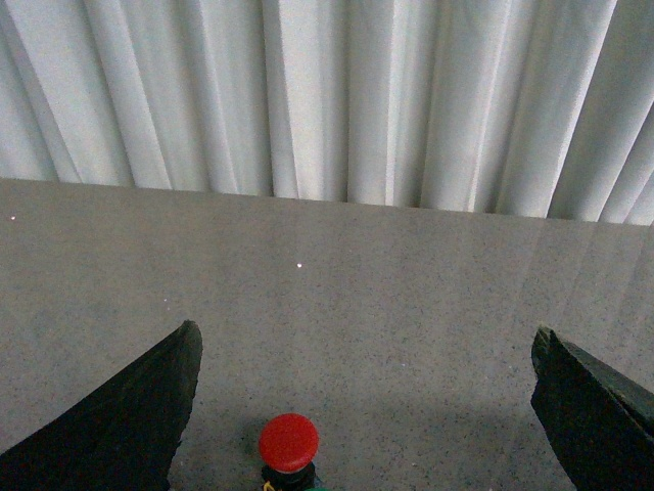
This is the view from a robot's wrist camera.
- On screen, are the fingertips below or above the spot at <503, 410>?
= above
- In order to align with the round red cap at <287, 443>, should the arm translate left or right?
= left
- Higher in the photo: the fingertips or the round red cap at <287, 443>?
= the fingertips
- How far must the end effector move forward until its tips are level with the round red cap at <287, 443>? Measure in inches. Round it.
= 3
